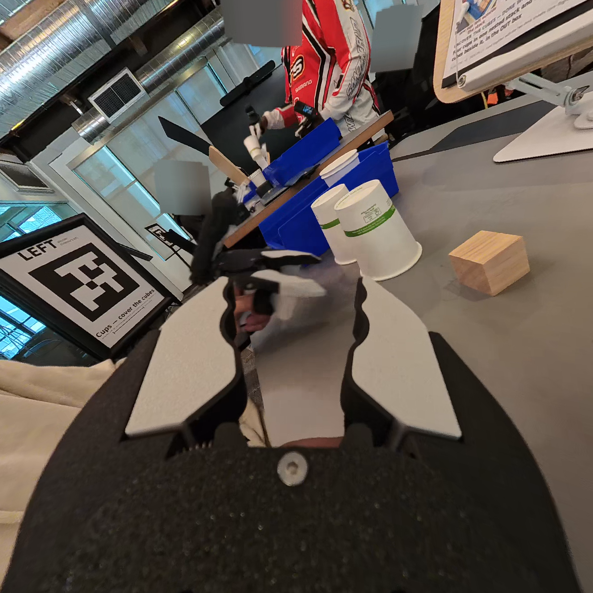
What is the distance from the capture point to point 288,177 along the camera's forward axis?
38.70 inches

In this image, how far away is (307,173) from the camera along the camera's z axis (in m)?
0.785

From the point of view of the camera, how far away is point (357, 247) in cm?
33.2

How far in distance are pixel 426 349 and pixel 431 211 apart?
0.393m

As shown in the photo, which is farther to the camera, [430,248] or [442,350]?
[430,248]

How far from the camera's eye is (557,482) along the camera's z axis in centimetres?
12.6

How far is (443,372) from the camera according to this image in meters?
0.074

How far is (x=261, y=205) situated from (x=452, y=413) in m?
1.058

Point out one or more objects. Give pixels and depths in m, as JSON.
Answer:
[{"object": "blue bin", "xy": [298, 226], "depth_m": 0.482}]

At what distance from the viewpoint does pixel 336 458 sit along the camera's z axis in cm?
5.1

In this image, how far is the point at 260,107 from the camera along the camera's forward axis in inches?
138.94

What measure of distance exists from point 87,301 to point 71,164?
502.6 centimetres

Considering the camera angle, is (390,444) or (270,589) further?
(390,444)

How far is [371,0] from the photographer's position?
4.297 meters

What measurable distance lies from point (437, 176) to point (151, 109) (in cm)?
532.9

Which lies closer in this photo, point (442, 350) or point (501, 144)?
point (442, 350)

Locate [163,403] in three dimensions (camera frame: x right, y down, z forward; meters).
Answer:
(-0.035, 0.028, 0.065)

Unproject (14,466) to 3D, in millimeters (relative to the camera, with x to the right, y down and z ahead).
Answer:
(-270, 163, 238)
